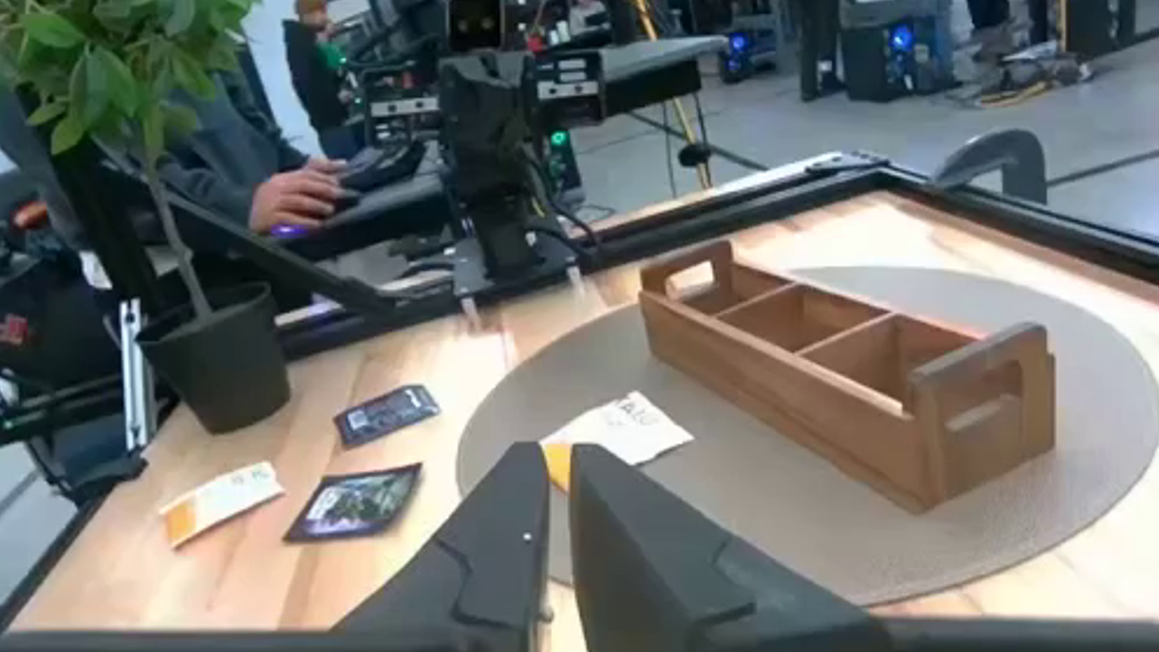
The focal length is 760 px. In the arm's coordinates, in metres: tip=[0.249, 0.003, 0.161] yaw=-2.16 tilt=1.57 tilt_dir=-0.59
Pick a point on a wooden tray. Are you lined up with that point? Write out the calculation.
Wooden tray: at (912, 398)
Spot straight below the gripper: below the image
Gap right in the image ≈ 0.138 m
Gap up in the image ≈ 0.189 m
Image right, in the arm's axes = (cos(yaw), sin(yaw)) = (cos(-2.16), sin(-2.16)) = (-0.556, -0.831)
Image up, in the arm's axes = (-sin(yaw), cos(yaw)) = (0.831, -0.556)
Move = gap right * image right + gap up * image up = 0.138 * (-0.556, -0.831) + 0.189 * (0.831, -0.556) = (0.080, -0.220) m
Goal = tip + move = (0.249, 0.003) + (0.080, -0.220) = (0.329, -0.217) m
Distance to move = sqrt(0.080^2 + (-0.220)^2) = 0.234 m
Lined up (within 0.02 m)? 0.234 >= 0.02, so no
